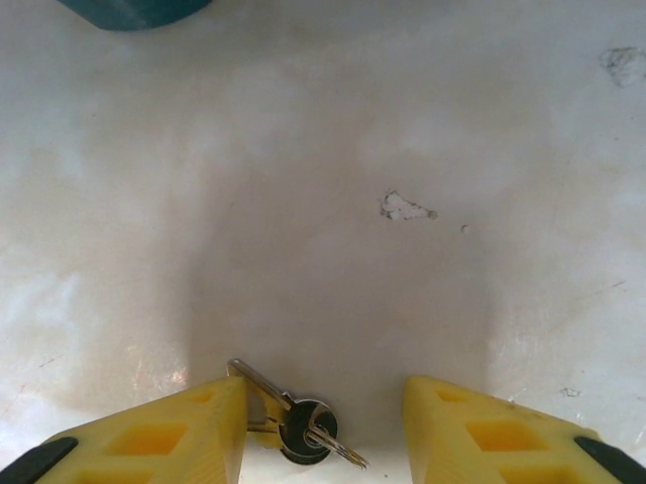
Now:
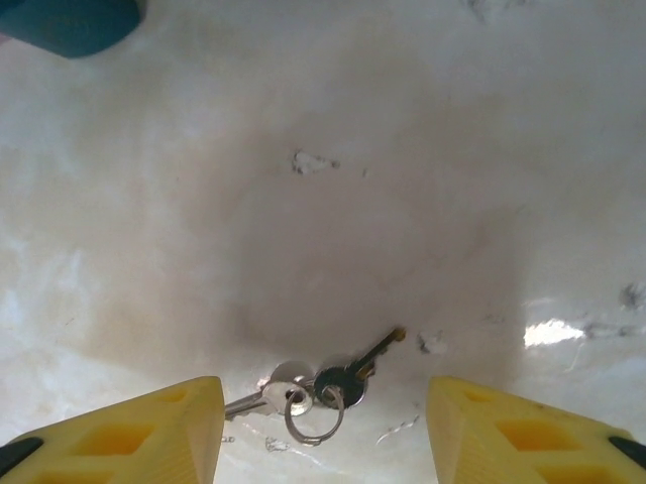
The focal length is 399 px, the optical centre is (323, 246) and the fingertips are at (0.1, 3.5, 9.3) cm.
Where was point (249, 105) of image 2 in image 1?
[340, 129]
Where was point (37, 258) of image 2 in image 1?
[10, 279]
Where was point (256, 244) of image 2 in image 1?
[321, 293]
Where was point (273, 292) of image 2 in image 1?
[332, 349]
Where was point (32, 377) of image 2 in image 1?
out of view
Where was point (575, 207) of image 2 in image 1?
out of view
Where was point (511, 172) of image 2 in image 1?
[619, 247]
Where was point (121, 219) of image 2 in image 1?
[144, 243]
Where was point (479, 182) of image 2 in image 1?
[584, 253]
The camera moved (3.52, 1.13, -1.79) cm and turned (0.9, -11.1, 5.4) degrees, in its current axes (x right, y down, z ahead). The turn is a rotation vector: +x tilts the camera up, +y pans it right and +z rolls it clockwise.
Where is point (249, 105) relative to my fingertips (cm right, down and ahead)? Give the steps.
Match in image 1: (340, 129)
Lens distortion: small
Corrected for the turn = (340, 129) rotated by (-0.9, 11.1, -5.4) degrees = (408, 128)
Disparity in x = 408 - 249 = 159 px
Pixels from centre = 408 - 323 = 85 px
Depth = (focal length · move right - pixels from centre · move ahead) / disparity = (399 · 3.52 - 85 · (-1.79)) / 159 = (1404.48 - (-152.15)) / 159 = 1556.63 / 159 = 9.8 cm
Right of the camera = (x - centre x) · depth / focal length = (249 - 323) · 9.8 / 399 = -1.8 cm
Down from the camera = (y - centre y) · depth / focal length = (105 - 246) · 9.8 / 399 = -3.5 cm
Offset = (right, down, depth) - fingertips = (-1.8, -3.5, 9.8) - (0.1, 3.5, 9.3) = (-1.9, -7.0, 0.5) cm
Is that point where the fingertips would close? no
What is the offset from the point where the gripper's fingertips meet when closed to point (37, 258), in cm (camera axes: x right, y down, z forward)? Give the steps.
Match in image 1: (10, 279)
Lens distortion: small
Corrected for the turn = (10, 279) rotated by (-0.9, 11.1, -5.4) degrees = (123, 304)
Disparity in x = 123 - 37 = 86 px
Pixels from centre = 123 - 323 = -200 px
Depth = (focal length · move right - pixels from centre · move ahead) / disparity = (399 · 3.52 - (-200) · (-1.79)) / 86 = (1404.48 - 358) / 86 = 1046.48 / 86 = 12.2 cm
Right of the camera = (x - centre x) · depth / focal length = (37 - 323) · 12.2 / 399 = -8.7 cm
Down from the camera = (y - centre y) · depth / focal length = (258 - 246) · 12.2 / 399 = 0.4 cm
Offset = (right, down, depth) - fingertips = (-8.7, 0.4, 12.2) - (0.1, 3.5, 9.3) = (-8.8, -3.1, 2.9) cm
Is that point where the fingertips would close? no
